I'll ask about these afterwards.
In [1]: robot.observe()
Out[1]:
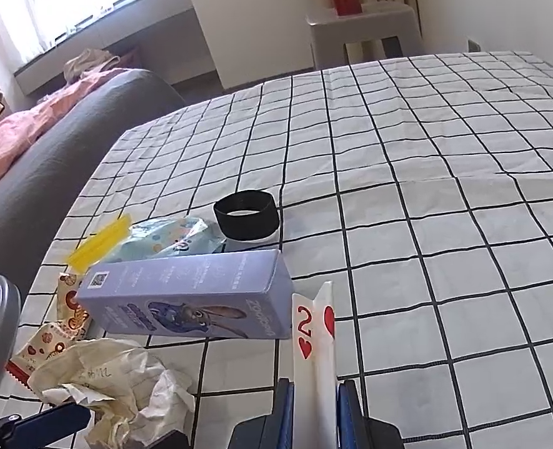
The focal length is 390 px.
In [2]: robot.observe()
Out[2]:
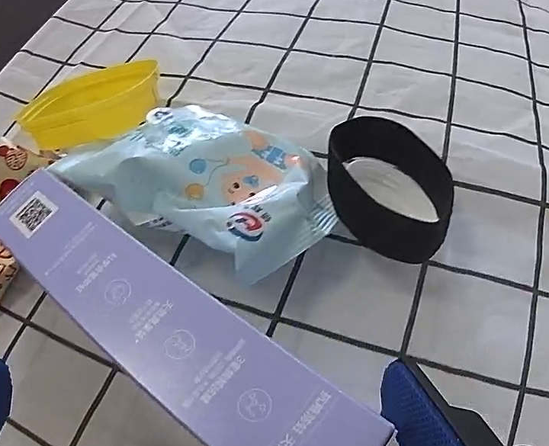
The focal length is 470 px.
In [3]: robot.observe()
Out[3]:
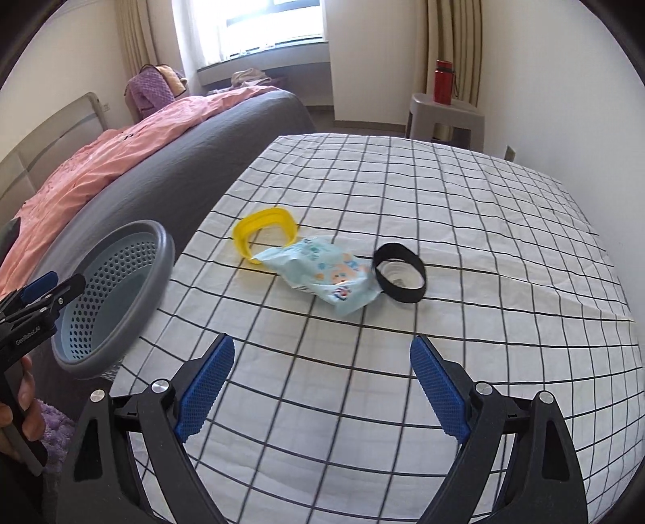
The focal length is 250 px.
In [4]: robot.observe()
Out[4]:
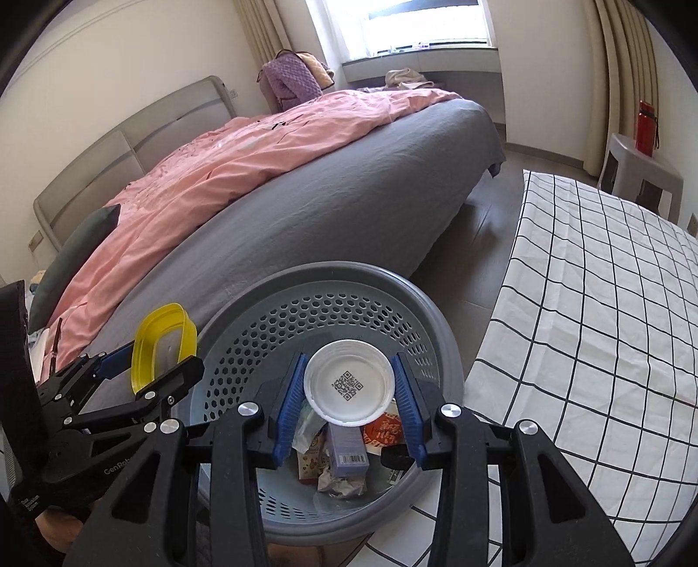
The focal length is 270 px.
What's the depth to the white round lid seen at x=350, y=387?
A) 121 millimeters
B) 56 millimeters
A
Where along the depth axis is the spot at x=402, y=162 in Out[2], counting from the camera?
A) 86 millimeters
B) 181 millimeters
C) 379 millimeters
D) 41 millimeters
B
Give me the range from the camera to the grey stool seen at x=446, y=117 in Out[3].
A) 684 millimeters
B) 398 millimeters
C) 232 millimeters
A
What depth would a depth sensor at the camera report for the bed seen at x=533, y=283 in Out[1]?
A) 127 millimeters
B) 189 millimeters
B
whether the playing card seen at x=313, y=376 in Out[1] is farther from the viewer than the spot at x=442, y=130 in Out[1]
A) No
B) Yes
A
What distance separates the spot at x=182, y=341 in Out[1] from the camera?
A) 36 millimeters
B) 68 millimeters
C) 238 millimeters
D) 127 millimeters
C
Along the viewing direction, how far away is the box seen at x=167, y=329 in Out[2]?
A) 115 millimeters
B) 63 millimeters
A
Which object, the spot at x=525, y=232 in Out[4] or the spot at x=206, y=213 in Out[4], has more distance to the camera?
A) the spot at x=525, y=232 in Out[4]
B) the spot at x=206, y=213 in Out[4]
B
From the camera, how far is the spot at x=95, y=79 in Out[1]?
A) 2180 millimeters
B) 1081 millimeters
B
